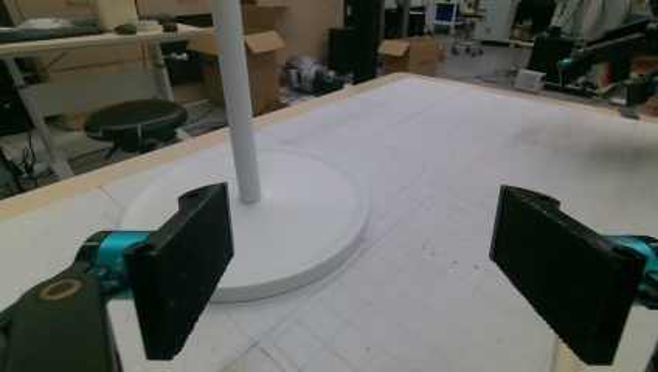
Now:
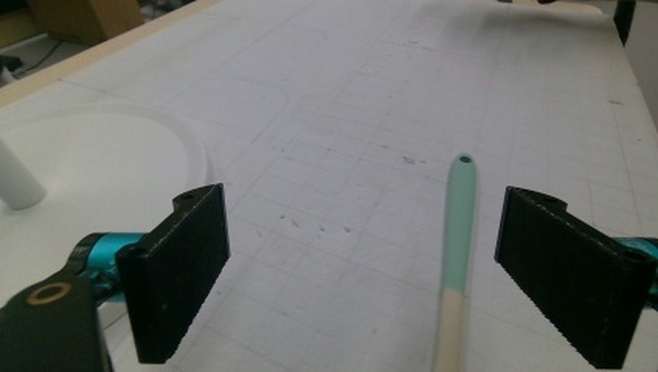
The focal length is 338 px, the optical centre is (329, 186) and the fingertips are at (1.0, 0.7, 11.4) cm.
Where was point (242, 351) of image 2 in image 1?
[395, 325]
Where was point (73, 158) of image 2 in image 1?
[276, 180]
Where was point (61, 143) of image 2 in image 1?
[267, 169]
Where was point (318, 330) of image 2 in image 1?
[453, 327]
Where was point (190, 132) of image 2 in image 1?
[354, 177]
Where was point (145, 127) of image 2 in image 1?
[322, 169]
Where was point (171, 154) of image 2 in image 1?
[342, 189]
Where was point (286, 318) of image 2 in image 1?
[427, 313]
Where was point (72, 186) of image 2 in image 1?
[278, 197]
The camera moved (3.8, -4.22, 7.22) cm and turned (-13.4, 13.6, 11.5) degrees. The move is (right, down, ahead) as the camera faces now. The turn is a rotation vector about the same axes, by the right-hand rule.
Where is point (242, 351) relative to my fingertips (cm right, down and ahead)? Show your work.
In image 1: (395, 325)
Lens distortion: small
Corrected for the turn = (395, 325) rotated by (13.4, -13.6, -11.5) degrees = (329, 231)
Shift in y = 231 - 351 = -120 px
Pixels from centre = 231 - 186 = 45 px
Depth = (focal length · move down - pixels from centre · move ahead) / shift = (338 · (-4.22) - 45 · 7.22) / (-120) = (-1426.36 - 324.9) / (-120) = -1751.26 / (-120) = 14.6 cm
Right of the camera = (x - centre x) · depth / focal length = (242 - 329) · 14.6 / 338 = -3.8 cm
Down from the camera = (y - centre y) · depth / focal length = (351 - 186) · 14.6 / 338 = 7.1 cm
From the fingertips = (right, down, depth) - fingertips = (-3.8, 7.1, 14.6) - (1.0, 0.7, 11.4) = (-4.8, 6.4, 3.2) cm
If I closed now, would that point be between the fingertips? no
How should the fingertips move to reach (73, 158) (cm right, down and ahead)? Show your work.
In image 1: (276, 180)
Lens distortion: small
Corrected for the turn = (276, 180) rotated by (13.4, -13.6, -11.5) degrees = (178, 117)
Shift in x = 178 - 73 = 105 px
Pixels from centre = 178 - 329 = -151 px
Depth = (focal length · move right - pixels from centre · move ahead) / shift = (338 · 3.8 - (-151) · 7.22) / 105 = (1284.4 - (-1090.22)) / 105 = 2374.62 / 105 = 22.6 cm
Right of the camera ≈ -17.3 cm
Down from the camera ≈ -1.9 cm
From the fingertips = (right, down, depth) - fingertips = (-17.3, -1.9, 22.6) - (1.0, 0.7, 11.4) = (-18.3, -2.6, 11.2) cm
If I closed now, would that point be between the fingertips? no
